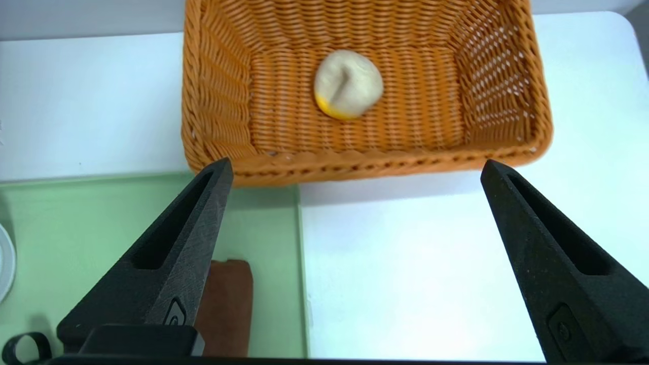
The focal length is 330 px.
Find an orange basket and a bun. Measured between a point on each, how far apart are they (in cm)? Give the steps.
Orange basket: pixel (217, 101), depth ≈ 28.8 cm
Bun: pixel (348, 84), depth ≈ 30.7 cm
Difference across the image ≈ 11.8 cm
Depth difference = 30.7 - 28.8 = 1.9 cm
Straight-line distance = √(difference across the image² + depth difference²) = √(11.8² + 1.9²) = 12.0 cm
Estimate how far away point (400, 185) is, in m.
0.344
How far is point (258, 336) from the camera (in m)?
0.307
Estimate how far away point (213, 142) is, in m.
0.270
